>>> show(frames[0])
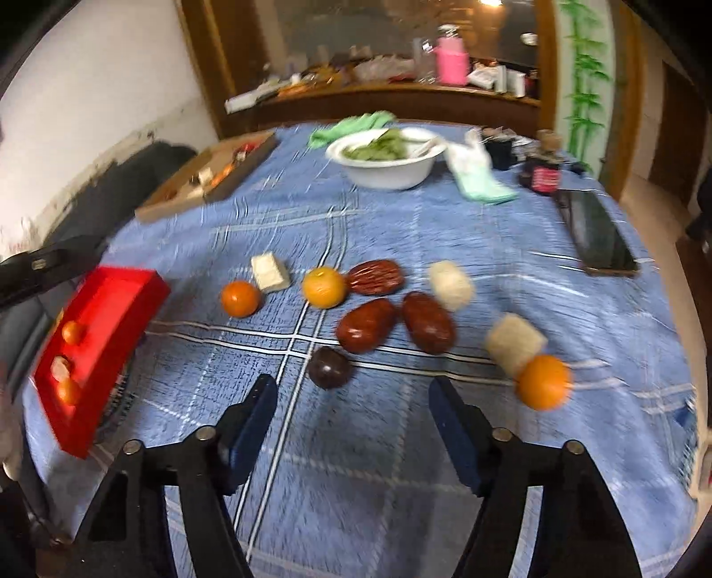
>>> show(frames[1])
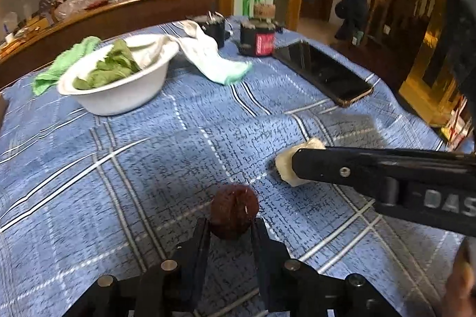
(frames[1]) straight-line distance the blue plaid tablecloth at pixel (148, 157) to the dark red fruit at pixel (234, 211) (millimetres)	78
